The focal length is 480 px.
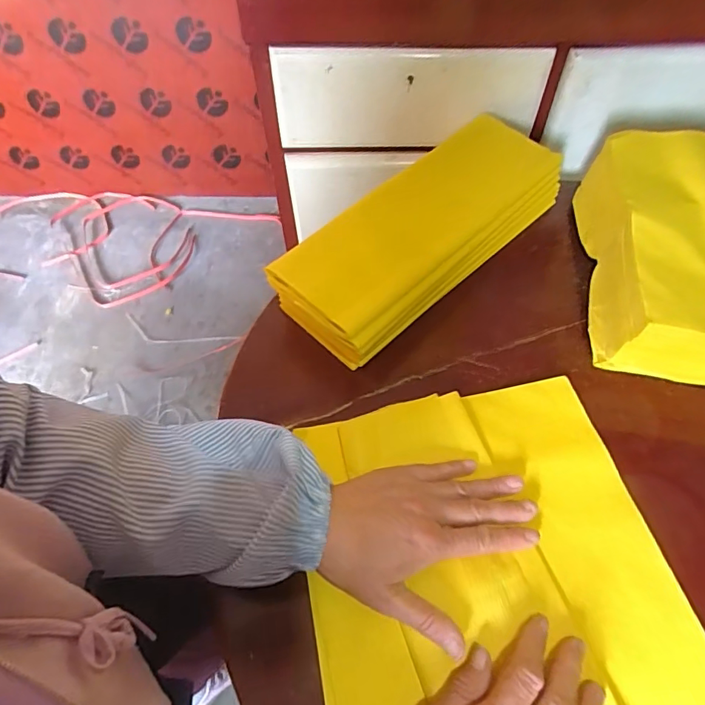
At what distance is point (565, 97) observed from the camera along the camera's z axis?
0.610m

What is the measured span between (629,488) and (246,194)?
48.32 inches

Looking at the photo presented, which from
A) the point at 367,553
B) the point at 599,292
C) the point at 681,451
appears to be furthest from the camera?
the point at 599,292

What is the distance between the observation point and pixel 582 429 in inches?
17.05

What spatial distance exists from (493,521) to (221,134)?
1.181 meters

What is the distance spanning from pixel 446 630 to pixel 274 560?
127 millimetres

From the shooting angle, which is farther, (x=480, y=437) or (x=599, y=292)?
(x=599, y=292)

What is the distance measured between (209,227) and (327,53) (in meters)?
0.852

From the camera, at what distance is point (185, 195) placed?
4.513ft

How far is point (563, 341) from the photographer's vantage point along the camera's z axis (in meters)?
0.494

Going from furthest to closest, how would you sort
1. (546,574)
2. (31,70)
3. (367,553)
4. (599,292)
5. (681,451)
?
(31,70), (599,292), (681,451), (546,574), (367,553)

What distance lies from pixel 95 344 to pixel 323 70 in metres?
0.836

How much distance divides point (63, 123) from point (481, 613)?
1.412 meters

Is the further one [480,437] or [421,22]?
[421,22]

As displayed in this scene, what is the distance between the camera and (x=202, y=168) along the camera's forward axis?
1.311 metres

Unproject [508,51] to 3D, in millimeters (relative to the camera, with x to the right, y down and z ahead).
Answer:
(181, -349, 562)

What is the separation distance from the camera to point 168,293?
3.920 ft

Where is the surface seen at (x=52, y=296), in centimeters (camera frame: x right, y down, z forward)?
(-74.6, -13.8, 120.3)

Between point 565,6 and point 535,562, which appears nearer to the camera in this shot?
point 535,562

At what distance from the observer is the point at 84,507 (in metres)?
0.288

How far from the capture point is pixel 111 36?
3.375ft

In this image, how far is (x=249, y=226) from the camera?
1.346 m

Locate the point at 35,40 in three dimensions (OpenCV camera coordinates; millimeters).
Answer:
(-681, -670, 1039)
